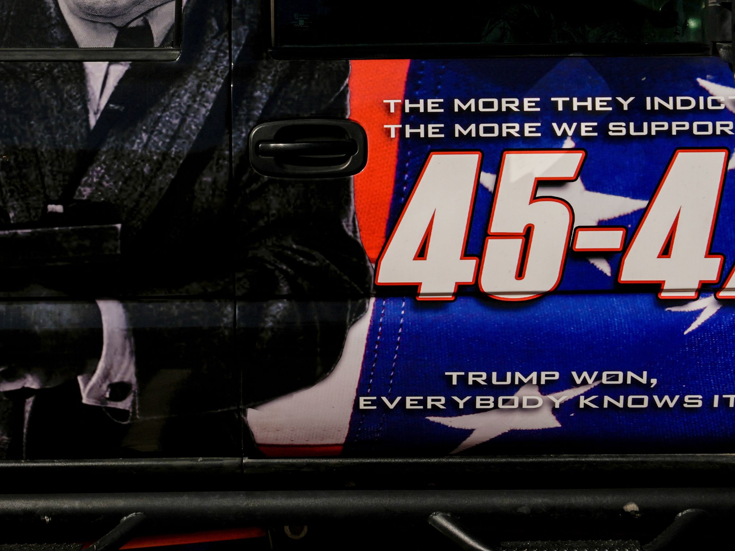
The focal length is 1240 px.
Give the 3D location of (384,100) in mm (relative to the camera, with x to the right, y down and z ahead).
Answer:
(35, -358, 2546)

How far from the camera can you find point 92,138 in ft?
8.21

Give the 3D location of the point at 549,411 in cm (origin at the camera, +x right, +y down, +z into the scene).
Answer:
(38, 28, 268)

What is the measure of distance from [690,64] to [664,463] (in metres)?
0.85

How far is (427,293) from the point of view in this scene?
8.49ft

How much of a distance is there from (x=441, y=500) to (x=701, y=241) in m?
0.77

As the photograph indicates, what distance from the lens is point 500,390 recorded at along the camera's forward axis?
2.65 meters

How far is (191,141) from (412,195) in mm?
465

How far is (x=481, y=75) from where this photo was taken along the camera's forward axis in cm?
257

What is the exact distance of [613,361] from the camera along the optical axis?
2648 millimetres

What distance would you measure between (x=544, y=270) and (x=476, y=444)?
410 millimetres

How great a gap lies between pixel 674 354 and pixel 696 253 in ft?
0.70

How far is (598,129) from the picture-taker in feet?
8.42

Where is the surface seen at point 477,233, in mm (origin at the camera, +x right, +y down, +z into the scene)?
(223, -87, 2566)

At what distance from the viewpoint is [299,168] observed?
254cm

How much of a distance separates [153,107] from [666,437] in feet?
4.21

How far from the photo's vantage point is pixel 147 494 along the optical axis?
8.84ft

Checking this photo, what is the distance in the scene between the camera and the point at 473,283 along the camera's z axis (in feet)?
8.48
